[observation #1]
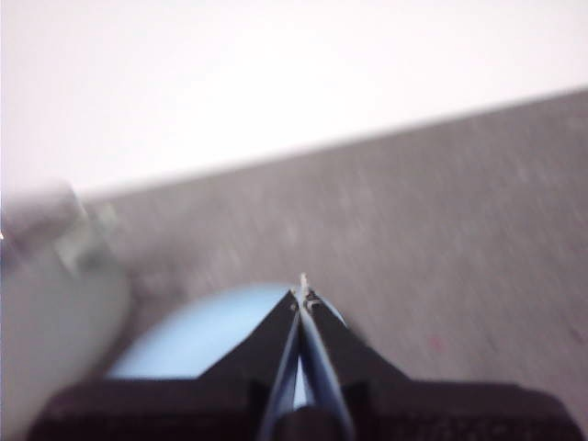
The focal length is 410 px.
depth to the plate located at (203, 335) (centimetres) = 37
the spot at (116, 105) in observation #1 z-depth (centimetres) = 85
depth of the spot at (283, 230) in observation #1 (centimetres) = 54
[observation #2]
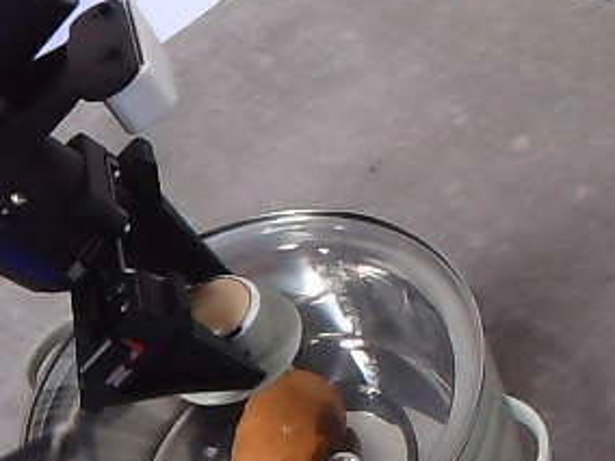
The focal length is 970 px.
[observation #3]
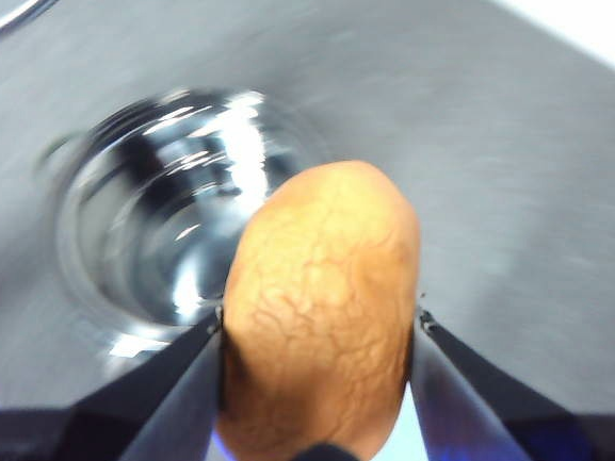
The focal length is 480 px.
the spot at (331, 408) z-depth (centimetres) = 10
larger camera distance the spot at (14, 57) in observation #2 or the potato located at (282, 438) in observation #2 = potato located at (282, 438) in observation #2
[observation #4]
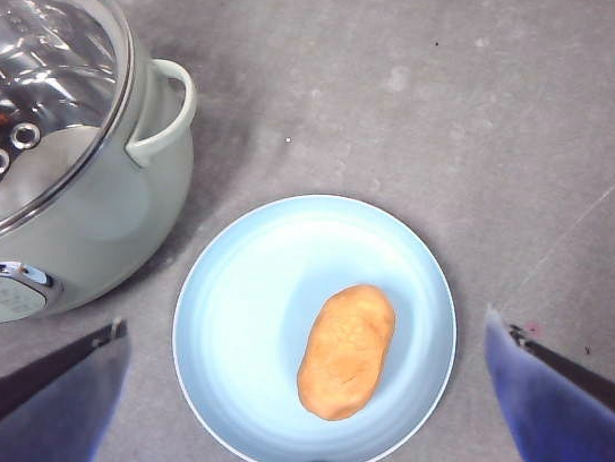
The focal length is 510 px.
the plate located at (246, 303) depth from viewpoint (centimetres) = 39
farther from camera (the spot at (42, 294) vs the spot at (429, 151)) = spot at (429, 151)
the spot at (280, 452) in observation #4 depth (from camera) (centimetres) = 33
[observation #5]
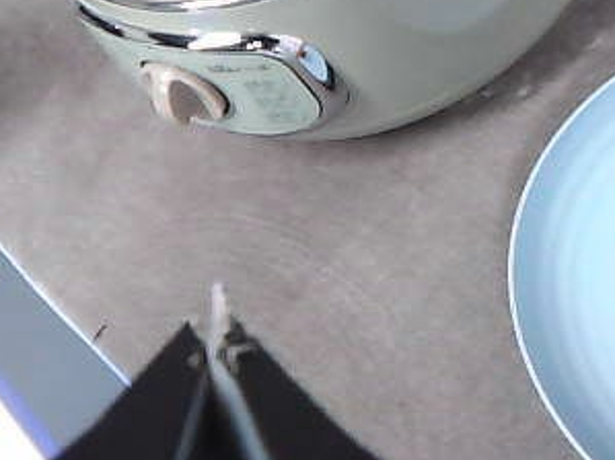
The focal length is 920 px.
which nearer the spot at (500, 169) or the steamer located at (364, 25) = steamer located at (364, 25)
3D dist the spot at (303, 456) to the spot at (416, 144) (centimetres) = 34
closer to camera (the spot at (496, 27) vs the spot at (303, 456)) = spot at (303, 456)
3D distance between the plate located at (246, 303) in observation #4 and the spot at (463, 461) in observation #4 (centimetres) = 18
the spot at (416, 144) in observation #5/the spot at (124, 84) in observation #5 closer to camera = spot at (416, 144) in observation #5
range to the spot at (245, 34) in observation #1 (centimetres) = 74
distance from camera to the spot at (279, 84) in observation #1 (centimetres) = 77
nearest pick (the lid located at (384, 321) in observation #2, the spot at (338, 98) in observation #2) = lid located at (384, 321) in observation #2
